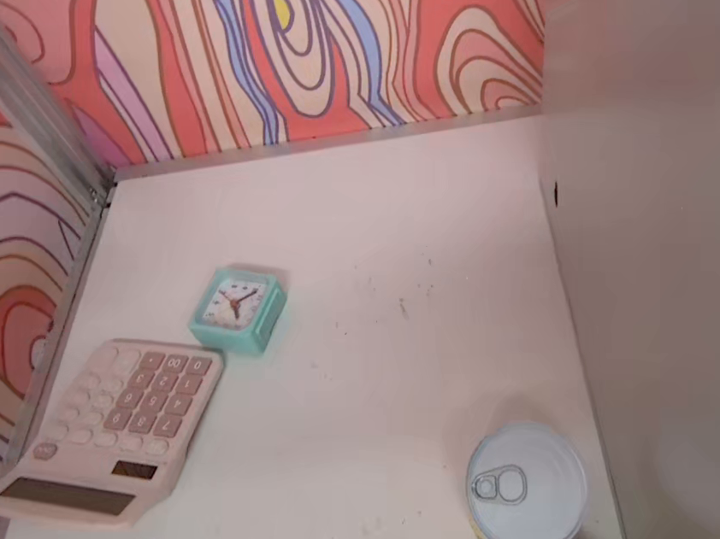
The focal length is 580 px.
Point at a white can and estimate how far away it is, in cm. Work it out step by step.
Pixel: (523, 486)
Edges: (466, 497), (587, 497)
Apparent size = 587 − 466 = 121 px
Real size ≈ 7.2 cm
Distance from the camera = focal length × real size ÷ apparent size = 580 × 7.2 ÷ 121 = 34.5 cm
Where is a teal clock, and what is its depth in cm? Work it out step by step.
Pixel: (239, 308)
Edges: (222, 349), (254, 271)
Apparent size = √((254 − 222)² + (349 − 271)²) = 84 px
Real size ≈ 6.9 cm
Distance from the camera = focal length × real size ÷ apparent size = 580 × 6.9 ÷ 84 = 47.6 cm
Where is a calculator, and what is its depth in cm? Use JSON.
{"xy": [102, 461], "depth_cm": 42.3}
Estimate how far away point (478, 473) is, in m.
0.354
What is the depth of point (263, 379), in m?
0.477
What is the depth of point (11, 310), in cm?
54.5
